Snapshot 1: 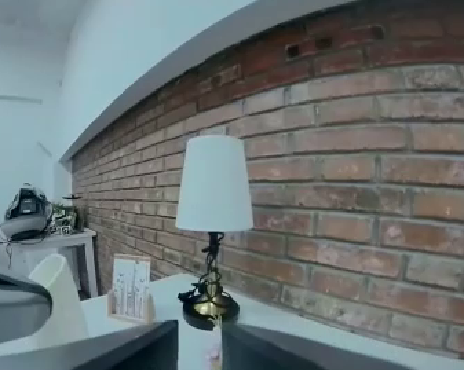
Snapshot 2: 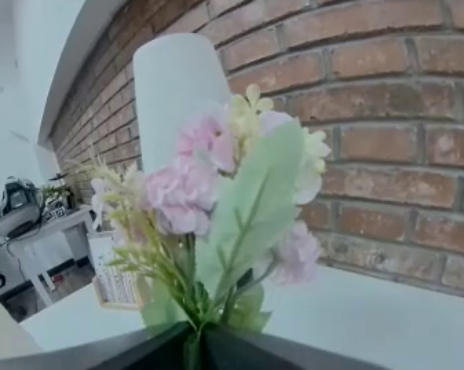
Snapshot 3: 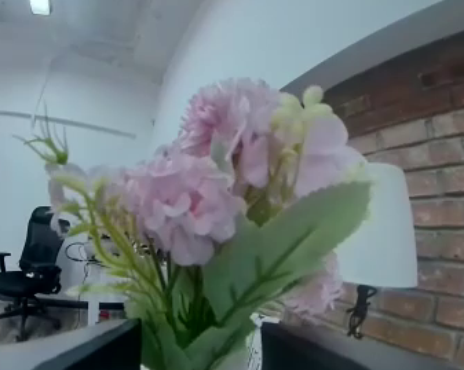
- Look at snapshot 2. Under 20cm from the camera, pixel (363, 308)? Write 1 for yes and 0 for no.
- 0
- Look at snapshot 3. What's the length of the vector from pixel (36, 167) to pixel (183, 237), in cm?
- Straight line: 259.7cm.
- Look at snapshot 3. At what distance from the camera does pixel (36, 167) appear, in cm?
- Looks like 167.0cm.
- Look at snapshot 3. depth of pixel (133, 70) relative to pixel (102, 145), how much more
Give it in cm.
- That's about 34.0cm.
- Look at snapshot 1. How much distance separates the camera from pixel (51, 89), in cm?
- 175.4cm, roughly.
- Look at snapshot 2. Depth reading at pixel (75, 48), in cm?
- It's 55.6cm away.
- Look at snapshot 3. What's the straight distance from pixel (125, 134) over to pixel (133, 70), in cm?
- Close to 92.4cm.
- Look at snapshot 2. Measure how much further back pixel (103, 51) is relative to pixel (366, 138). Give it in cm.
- 33.9cm behind.
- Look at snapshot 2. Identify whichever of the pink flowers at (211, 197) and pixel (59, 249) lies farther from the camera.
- It would be pixel (59, 249).
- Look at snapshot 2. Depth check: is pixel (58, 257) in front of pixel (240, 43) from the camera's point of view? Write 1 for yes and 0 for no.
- 0
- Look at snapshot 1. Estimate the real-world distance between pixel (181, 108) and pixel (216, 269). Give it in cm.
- 57.6cm
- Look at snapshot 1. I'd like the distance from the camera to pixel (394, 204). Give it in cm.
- I'd estimate 34.2cm.
